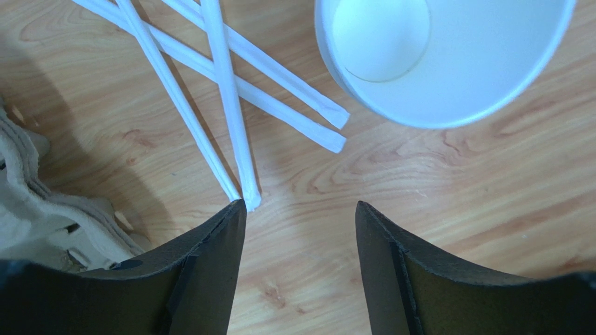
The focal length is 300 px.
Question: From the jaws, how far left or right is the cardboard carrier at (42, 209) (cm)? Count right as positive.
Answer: -16.4

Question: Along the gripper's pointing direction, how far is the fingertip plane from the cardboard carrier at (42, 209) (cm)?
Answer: 2.0

